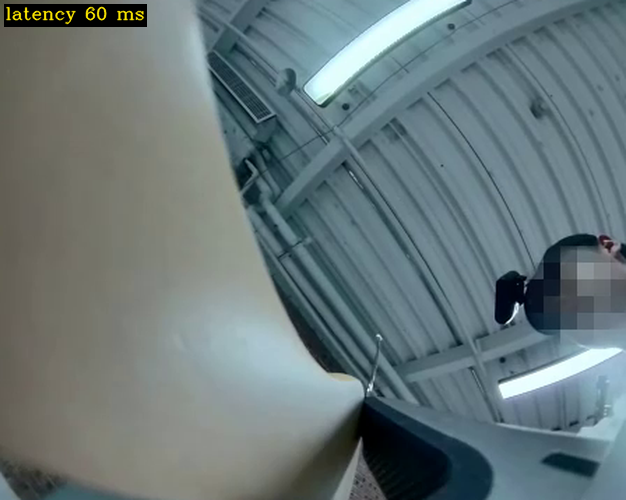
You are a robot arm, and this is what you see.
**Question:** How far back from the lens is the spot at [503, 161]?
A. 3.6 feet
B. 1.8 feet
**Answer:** A. 3.6 feet

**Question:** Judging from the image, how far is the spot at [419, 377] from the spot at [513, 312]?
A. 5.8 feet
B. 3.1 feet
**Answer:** A. 5.8 feet

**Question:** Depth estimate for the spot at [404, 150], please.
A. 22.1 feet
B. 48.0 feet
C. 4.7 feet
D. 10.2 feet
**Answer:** C. 4.7 feet

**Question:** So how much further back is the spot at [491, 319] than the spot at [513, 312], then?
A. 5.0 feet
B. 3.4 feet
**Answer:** B. 3.4 feet

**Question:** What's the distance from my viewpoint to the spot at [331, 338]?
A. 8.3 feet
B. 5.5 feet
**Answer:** B. 5.5 feet

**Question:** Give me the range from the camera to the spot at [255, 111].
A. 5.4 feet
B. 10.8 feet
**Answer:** A. 5.4 feet

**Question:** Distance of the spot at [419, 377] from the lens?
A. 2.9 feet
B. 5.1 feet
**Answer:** B. 5.1 feet

